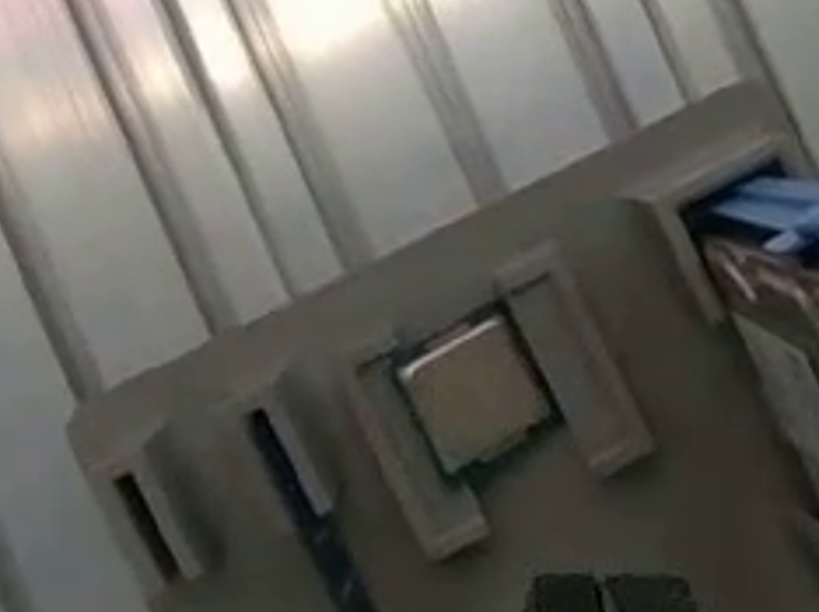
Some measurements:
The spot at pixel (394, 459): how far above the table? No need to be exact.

approximately 2 cm

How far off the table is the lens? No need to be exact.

approximately 38 cm

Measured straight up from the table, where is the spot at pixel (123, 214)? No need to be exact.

approximately 0 cm

